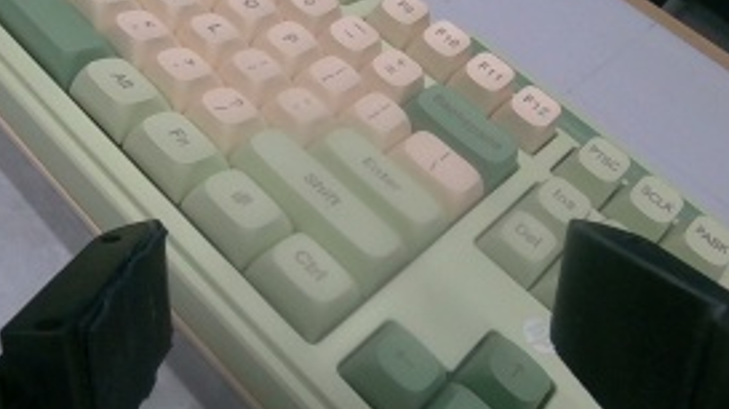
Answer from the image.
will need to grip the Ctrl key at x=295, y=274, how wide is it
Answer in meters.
0.022
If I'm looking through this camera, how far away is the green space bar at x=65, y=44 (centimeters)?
15.2
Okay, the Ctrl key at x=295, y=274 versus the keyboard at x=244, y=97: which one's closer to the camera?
Ctrl key
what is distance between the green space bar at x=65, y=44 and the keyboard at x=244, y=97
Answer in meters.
0.049
